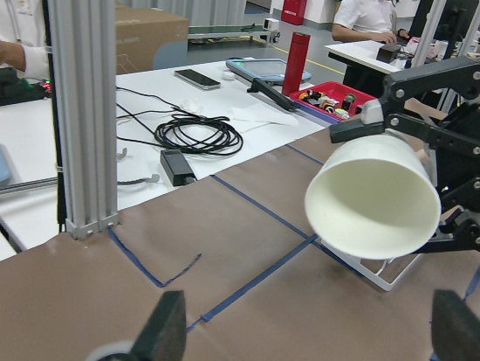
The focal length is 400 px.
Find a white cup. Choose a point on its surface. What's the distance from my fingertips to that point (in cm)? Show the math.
Where the fingertips would meet: at (312, 298), depth ≈ 16.0 cm
White cup: at (369, 177), depth ≈ 31.6 cm
Ahead = object depth - fingertip depth = 31.6 - 16.0 = 15.6 cm
Right of the fingertips ≈ 5.6 cm
Down from the fingertips ≈ -3.8 cm
Straight-line distance = √(ahead² + right² + down²) = √(15.6² + 5.6² + (-3.8)²) = 17.0 cm
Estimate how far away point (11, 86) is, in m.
1.02
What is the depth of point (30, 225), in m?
0.67
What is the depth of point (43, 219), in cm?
69.0
